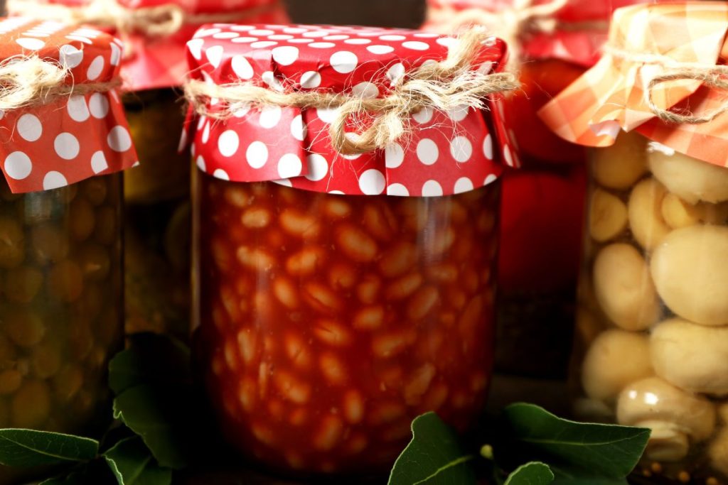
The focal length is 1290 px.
- In this picture, how far from the camera is the red polka dot fabric cover at (307, 131)?
[A] 34 centimetres [B] 17 centimetres
- [A]
- Less than 20 centimetres from the camera: is that where the jar of pickled vegetable at (340, 247) is?
[A] No [B] Yes
- [A]
- Give me the range from the camera to the white mushroom at (666, 417).
[A] 131 centimetres [B] 69 centimetres [C] 36 centimetres [D] 251 centimetres
- [C]
- the depth at the glass jar at (542, 221)?
[A] 25 centimetres [B] 42 centimetres
- [B]
- Tell me the distance from the viewpoint to the spot at pixel (492, 1).
[A] 41 centimetres [B] 10 centimetres [C] 26 centimetres [D] 17 centimetres
- [A]
- Quick one: depth of the spot at pixel (605, 272)?
[A] 63 centimetres [B] 38 centimetres [C] 105 centimetres
- [B]
- What's the distance from my viewpoint to the spot at pixel (225, 0)?
[A] 59 centimetres [B] 20 centimetres [C] 41 centimetres [D] 29 centimetres
- [C]
- The spot at pixel (219, 287): more than 20 centimetres from the lens or not?
[A] No [B] Yes
- [B]
